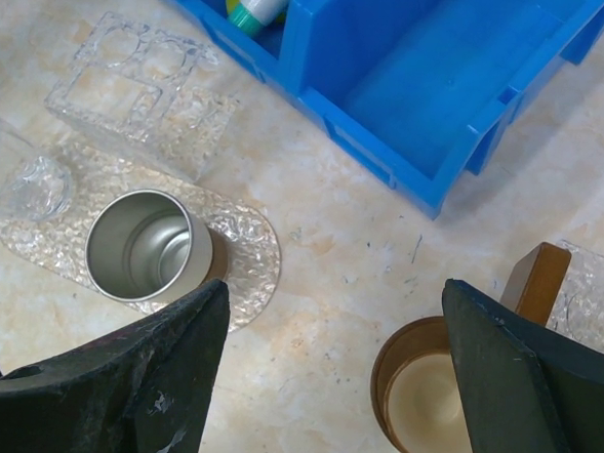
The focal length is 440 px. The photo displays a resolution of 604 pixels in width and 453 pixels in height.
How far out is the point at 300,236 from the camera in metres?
0.376

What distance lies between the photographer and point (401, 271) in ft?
1.146

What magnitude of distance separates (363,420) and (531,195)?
221 millimetres

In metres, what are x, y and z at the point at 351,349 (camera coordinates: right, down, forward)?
(0.039, 0.096, 0.342)

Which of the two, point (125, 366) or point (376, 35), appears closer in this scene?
point (125, 366)

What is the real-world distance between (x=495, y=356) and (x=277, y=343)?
27.6cm

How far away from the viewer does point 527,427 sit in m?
0.080

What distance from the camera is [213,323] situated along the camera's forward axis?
134 millimetres

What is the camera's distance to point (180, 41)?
0.456 meters

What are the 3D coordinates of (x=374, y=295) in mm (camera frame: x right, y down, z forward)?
(59, 55, 349)

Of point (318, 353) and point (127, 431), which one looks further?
point (318, 353)

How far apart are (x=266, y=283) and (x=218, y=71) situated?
21.6cm

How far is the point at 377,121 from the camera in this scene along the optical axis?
1.263ft

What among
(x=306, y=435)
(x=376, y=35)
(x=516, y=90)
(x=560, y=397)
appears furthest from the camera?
(x=376, y=35)

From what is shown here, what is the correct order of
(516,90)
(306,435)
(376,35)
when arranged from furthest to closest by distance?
1. (376,35)
2. (306,435)
3. (516,90)

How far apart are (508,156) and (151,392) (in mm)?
344

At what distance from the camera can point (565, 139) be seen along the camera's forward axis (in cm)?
34.7

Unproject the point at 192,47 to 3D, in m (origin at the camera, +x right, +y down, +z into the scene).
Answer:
(-0.107, -0.178, 0.453)

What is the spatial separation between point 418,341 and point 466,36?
0.905 ft

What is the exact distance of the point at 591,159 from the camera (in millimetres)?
338

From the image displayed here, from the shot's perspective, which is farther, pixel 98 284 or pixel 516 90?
pixel 98 284

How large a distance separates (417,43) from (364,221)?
0.175 metres

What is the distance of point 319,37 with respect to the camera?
1.041ft
